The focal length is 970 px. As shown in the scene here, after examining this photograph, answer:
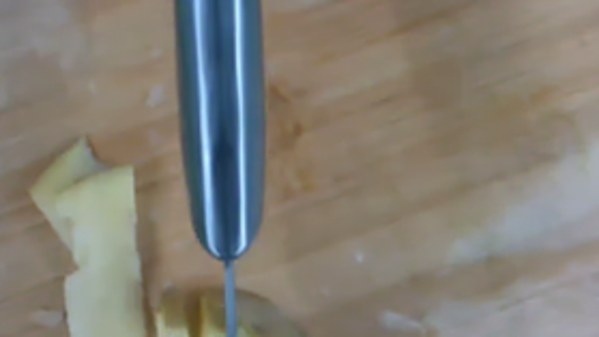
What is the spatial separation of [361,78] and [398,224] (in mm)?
49

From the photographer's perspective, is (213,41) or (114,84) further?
(114,84)

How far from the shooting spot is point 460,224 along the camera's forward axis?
31.8 cm

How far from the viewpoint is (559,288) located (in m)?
0.321

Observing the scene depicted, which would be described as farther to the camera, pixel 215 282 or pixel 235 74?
pixel 215 282

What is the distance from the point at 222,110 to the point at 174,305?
0.152m

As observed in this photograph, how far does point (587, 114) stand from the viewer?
322 mm

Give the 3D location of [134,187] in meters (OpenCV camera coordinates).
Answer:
(-0.052, 0.006, 0.300)

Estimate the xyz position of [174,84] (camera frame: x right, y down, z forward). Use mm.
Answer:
(-40, -27, 308)

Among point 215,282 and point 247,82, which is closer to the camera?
point 247,82

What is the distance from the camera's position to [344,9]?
12.36 inches

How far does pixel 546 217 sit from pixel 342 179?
68 millimetres

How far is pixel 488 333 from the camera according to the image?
1.047 ft

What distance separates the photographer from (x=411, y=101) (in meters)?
0.316

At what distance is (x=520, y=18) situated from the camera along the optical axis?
0.320 meters

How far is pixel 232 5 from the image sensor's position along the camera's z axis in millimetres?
166

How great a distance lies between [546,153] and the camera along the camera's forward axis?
1.052 ft

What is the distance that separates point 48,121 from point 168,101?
0.039 meters

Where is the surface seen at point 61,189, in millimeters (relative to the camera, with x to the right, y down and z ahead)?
(-74, 7, 298)

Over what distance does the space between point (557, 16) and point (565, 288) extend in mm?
89

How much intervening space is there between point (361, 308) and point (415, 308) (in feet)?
0.057
